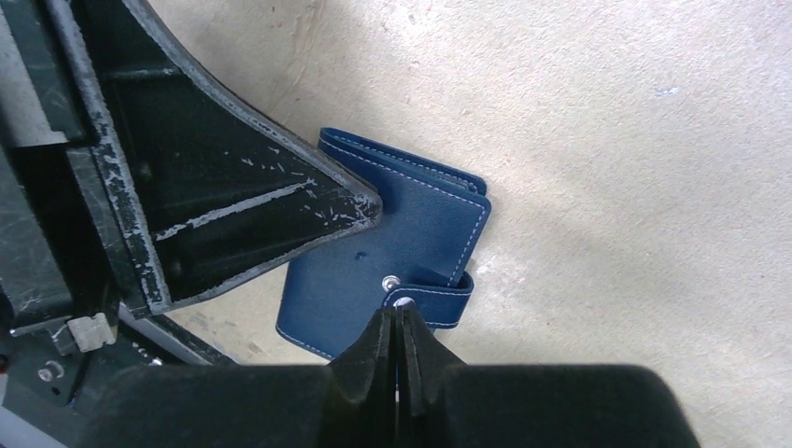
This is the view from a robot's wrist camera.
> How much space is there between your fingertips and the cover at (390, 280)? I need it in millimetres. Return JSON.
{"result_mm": 38}
